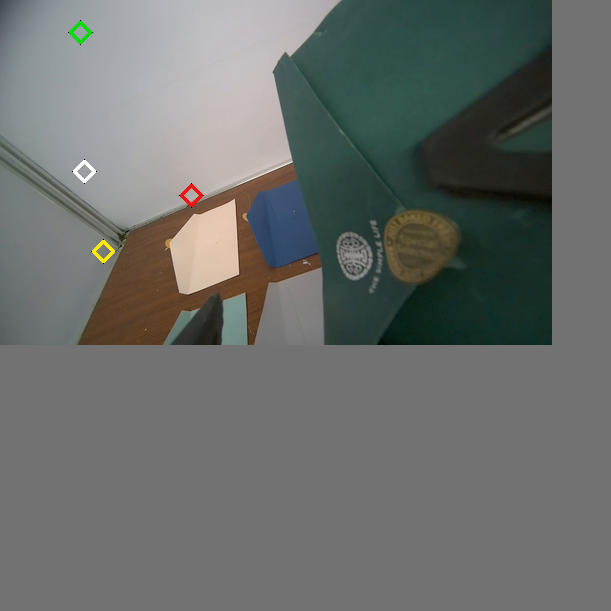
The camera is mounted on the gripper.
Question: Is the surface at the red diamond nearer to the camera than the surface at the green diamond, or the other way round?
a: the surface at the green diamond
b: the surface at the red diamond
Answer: a

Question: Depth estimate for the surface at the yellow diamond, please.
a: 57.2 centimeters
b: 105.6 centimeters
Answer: a

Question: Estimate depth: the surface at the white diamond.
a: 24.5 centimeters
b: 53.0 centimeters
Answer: b

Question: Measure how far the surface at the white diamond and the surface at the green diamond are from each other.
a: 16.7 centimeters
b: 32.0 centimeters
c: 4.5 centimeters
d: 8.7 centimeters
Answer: b

